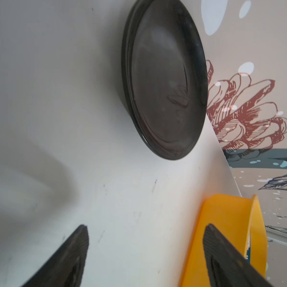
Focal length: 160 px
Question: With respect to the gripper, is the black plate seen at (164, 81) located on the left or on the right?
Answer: right

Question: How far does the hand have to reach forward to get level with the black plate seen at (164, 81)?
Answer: about 11.8cm

